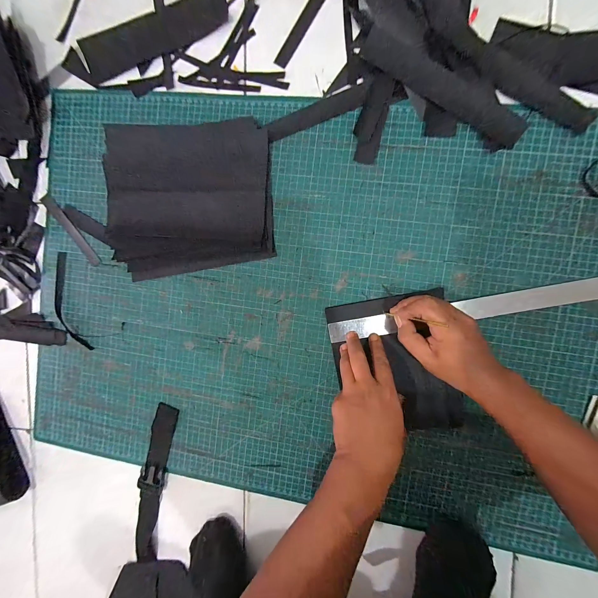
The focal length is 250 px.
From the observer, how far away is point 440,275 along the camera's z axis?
1.141ft

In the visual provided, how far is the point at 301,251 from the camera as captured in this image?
1.219ft

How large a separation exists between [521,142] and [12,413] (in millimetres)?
902

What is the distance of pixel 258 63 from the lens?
1.203 feet

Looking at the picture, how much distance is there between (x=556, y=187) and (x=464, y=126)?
0.467ft

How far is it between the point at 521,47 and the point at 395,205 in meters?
0.24

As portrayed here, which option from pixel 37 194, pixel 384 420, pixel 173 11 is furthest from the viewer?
pixel 37 194

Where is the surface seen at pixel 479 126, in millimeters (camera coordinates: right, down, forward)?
(237, -226, 329)

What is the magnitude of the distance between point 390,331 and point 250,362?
0.21 meters

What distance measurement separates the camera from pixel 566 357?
0.33 meters

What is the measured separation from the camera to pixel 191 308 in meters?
0.40

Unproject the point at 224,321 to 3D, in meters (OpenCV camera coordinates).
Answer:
(-0.117, 0.035, 0.392)

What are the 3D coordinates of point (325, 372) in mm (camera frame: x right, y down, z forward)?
(40, 110, 378)

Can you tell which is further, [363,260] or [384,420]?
[363,260]

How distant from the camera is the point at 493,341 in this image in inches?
13.53

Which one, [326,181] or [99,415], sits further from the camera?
[99,415]

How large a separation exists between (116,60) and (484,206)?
1.944 feet

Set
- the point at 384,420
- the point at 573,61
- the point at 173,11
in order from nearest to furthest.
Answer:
the point at 384,420, the point at 573,61, the point at 173,11

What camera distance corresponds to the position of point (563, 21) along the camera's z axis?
12.25 inches

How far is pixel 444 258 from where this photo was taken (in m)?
0.35

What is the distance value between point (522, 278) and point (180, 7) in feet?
2.04

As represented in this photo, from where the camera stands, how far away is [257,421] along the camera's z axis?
39.4 centimetres

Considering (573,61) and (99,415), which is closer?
(573,61)
